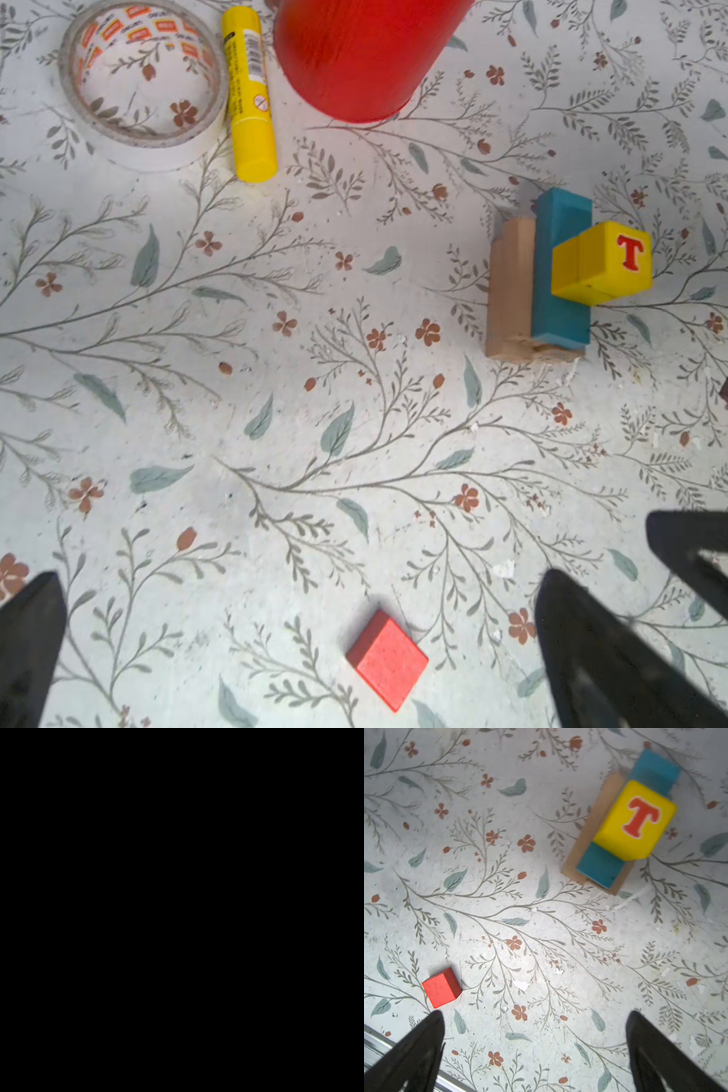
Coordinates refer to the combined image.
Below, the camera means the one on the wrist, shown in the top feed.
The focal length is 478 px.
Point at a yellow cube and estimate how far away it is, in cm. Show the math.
Location: (609, 261)
Edge pixels: (601, 223), (601, 304)
Apparent span = 304 - 223 = 81 px
Actual span ≈ 4.3 cm
Distance from the camera = focal length × actual span / apparent span = 478 × 4.3 / 81 = 25.4 cm
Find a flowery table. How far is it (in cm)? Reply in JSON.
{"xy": [135, 380], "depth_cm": 25.5}
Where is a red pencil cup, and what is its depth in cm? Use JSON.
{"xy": [371, 12], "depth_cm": 24.5}
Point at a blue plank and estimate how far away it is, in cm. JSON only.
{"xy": [561, 325], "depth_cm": 27.7}
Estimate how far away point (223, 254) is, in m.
0.281
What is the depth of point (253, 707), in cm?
23.8
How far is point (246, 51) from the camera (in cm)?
28.3
